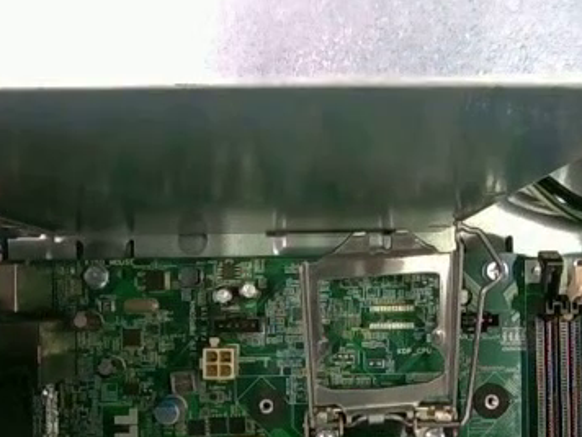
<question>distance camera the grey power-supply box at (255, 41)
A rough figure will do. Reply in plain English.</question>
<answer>8 centimeters or so.</answer>
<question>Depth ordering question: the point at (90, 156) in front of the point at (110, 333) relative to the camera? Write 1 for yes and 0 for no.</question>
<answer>1</answer>
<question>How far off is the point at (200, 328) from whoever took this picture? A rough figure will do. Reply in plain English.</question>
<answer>21 centimeters from the camera.</answer>
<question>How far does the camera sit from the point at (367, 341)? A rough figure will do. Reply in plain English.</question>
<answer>Roughly 21 centimeters from the viewpoint.</answer>
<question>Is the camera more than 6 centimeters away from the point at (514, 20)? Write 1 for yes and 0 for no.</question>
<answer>1</answer>
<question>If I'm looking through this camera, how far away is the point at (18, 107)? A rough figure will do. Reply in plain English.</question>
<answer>9 centimeters, roughly.</answer>
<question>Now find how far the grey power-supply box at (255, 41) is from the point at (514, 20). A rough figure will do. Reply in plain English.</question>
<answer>About 3 centimeters, straight-line.</answer>
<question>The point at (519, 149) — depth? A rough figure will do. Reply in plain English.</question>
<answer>Around 11 centimeters.</answer>
